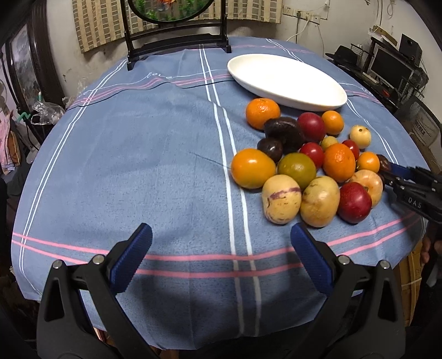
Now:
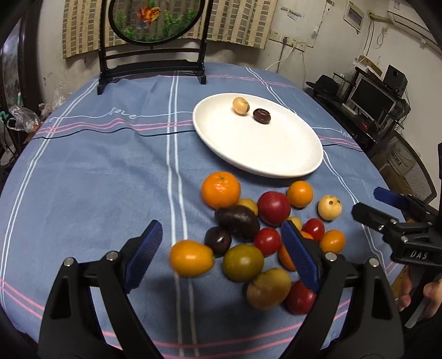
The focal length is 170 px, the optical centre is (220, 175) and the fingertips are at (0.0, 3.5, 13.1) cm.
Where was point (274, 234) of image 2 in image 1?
[317, 147]
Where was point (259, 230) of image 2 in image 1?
[303, 143]
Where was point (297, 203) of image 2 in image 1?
[330, 129]
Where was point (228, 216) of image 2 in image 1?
[277, 124]
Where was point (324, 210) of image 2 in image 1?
[355, 136]
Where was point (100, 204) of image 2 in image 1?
[148, 136]
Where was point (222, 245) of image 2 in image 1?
[276, 153]
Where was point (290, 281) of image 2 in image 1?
[338, 189]
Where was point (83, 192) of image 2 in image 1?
[129, 131]
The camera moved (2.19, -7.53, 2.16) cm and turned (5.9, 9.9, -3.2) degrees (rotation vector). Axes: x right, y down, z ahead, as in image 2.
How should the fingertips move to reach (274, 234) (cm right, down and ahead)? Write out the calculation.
In image 1: (317, 147)
Lens distortion: too large to triangulate
Depth ≈ 16.5 cm
Right of the camera ≈ 5.6 cm
Down from the camera ≈ 6.2 cm
From the fingertips = (right, down, depth) - fingertips = (5.6, 6.2, 16.5) - (0.0, 3.5, 13.1) = (5.6, 2.7, 3.4) cm
Between the fingers? no
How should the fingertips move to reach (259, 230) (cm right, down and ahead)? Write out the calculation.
In image 1: (303, 143)
Lens distortion: too large to triangulate
Depth ≈ 16.6 cm
Right of the camera ≈ 4.0 cm
Down from the camera ≈ 5.7 cm
From the fingertips = (right, down, depth) - fingertips = (4.0, 5.7, 16.6) - (0.0, 3.5, 13.1) = (4.0, 2.2, 3.5) cm
Between the fingers? no
